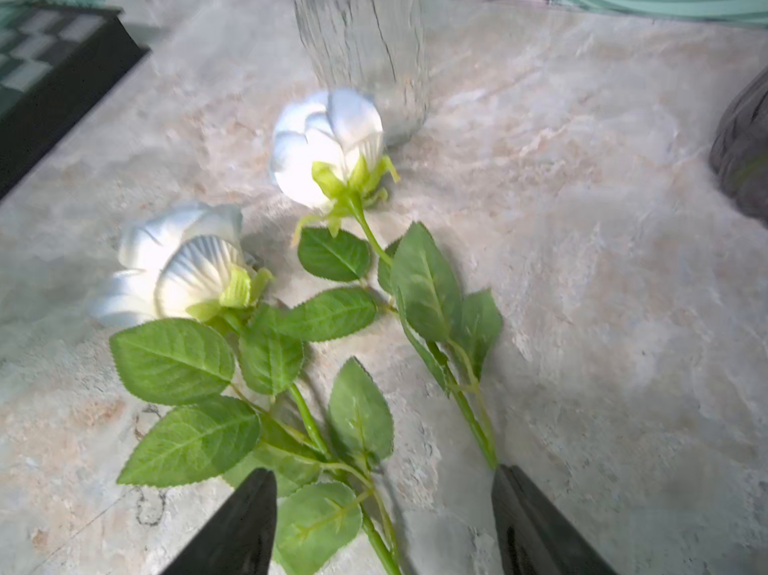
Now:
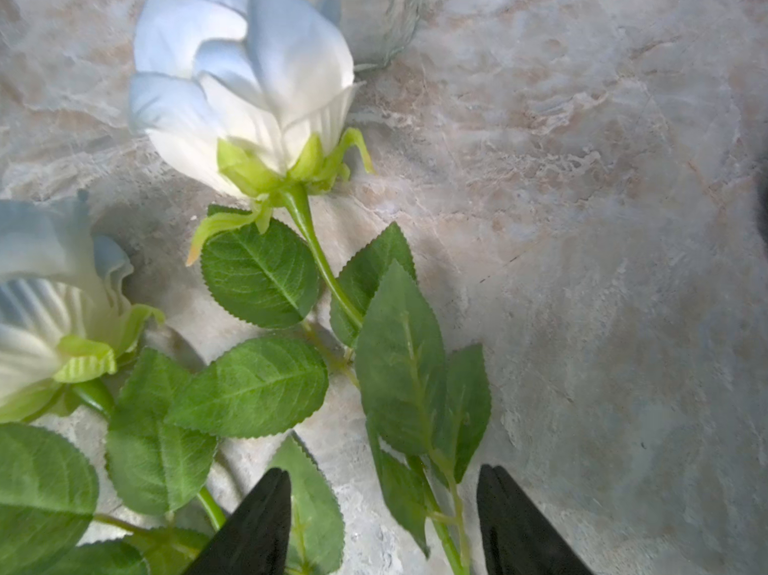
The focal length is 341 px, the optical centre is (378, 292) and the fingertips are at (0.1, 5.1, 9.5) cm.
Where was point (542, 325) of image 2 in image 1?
[537, 272]
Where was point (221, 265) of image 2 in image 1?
[309, 253]
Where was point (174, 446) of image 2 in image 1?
[277, 353]
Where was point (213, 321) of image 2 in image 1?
[302, 292]
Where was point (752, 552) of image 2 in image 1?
out of view
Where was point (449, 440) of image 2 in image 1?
[467, 345]
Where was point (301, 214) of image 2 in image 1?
[356, 210]
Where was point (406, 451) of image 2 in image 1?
[428, 338]
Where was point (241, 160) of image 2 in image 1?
[323, 172]
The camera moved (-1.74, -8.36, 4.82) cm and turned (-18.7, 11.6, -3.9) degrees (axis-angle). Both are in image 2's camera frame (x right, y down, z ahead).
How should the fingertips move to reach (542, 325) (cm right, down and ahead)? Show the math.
In image 1: (537, 272)
Lens distortion: small
Corrected for the turn = (537, 272) rotated by (18.7, -11.6, 3.9) degrees = (471, 168)
Disparity in y = 168 − 325 = -157 px
Pixels from centre = 168 − 292 = -124 px
Depth = (focal length × move down − pixels from centre × move ahead) / disparity = (341 × (-8.36) − (-124) × 4.82) / (-157) = (-2850.76 − (-597.68)) / (-157) = -2253.08 / (-157) = 14.4 cm
Right of the camera = (x − centre x) × depth / focal length = (542 − 378) × 14.4 / 341 = 6.9 cm
Down from the camera = (y − centre y) × depth / focal length = (325 − 292) × 14.4 / 341 = 1.4 cm
Offset = (right, down, depth) − fingertips = (6.9, 1.4, 14.4) − (0.1, 5.1, 9.5) = (6.8, -3.7, 4.9) cm
Between the fingers? no
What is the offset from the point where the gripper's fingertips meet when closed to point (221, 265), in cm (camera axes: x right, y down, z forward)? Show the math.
In image 1: (309, 253)
Lens distortion: small
Corrected for the turn = (309, 253) rotated by (18.7, -11.6, 3.9) degrees = (228, 115)
Disparity in y = 115 − 265 = -150 px
Pixels from centre = 115 − 292 = -177 px
Depth = (focal length × move down − pixels from centre × move ahead) / disparity = (341 × (-8.36) − (-177) × 4.82) / (-150) = (-2850.76 − (-853.14)) / (-150) = -1997.62 / (-150) = 13.3 cm
Right of the camera = (x − centre x) × depth / focal length = (221 − 378) × 13.3 / 341 = -6.1 cm
Down from the camera = (y − centre y) × depth / focal length = (265 − 292) × 13.3 / 341 = -1.1 cm
Offset = (right, down, depth) − fingertips = (-6.1, -1.1, 13.3) − (0.1, 5.1, 9.5) = (-6.2, -6.2, 3.8) cm
Between the fingers? no
